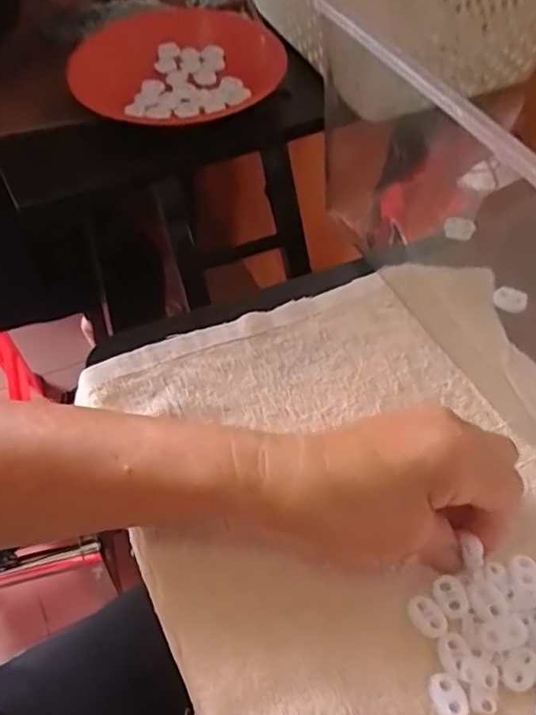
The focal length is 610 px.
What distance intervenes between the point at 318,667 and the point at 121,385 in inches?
8.33

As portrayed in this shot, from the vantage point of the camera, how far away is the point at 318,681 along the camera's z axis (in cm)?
27.0

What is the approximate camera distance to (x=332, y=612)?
294 mm

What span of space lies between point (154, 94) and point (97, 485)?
17.51 inches

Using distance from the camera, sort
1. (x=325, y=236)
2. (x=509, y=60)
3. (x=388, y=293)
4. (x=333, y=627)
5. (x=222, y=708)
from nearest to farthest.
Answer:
1. (x=222, y=708)
2. (x=333, y=627)
3. (x=388, y=293)
4. (x=509, y=60)
5. (x=325, y=236)

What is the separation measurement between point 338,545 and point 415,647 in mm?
75

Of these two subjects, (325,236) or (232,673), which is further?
(325,236)

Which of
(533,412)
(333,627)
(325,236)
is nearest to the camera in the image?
(333,627)

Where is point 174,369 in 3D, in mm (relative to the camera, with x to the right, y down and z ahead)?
(-62, 10, 401)

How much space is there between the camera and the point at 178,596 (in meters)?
0.30

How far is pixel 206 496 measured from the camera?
0.27 metres

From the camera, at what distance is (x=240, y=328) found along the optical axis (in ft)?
1.40

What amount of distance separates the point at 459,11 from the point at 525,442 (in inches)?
14.30

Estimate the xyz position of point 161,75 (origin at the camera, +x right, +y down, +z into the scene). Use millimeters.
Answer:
(-105, -259, 644)

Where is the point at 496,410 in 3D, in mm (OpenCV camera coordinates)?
(140, 36, 392)

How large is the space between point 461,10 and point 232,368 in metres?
0.35

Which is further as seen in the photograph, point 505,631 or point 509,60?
point 509,60

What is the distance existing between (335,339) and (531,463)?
0.14m

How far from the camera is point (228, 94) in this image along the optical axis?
62.7 centimetres

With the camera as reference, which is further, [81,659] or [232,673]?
[81,659]

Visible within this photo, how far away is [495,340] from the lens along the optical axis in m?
0.43

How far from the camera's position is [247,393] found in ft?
1.28

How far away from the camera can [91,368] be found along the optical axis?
0.40m
